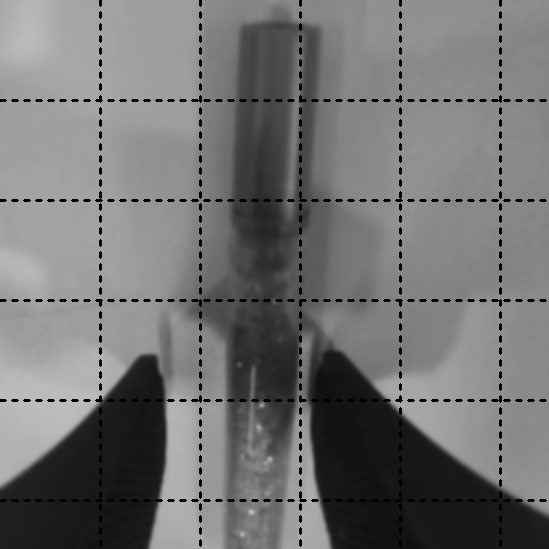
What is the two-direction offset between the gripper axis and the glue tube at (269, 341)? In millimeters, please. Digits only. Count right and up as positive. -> (+6, +12)
